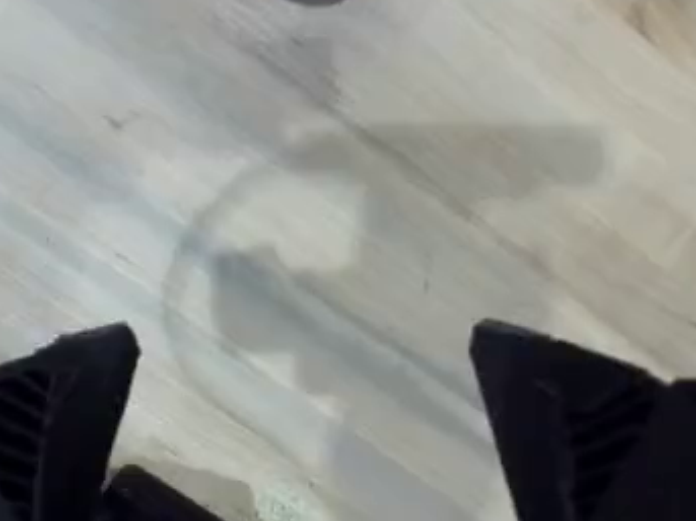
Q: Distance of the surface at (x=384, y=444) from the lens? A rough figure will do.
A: about 46 cm
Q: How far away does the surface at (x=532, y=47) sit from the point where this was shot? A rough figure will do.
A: about 42 cm
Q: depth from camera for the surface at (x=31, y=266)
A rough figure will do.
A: about 43 cm
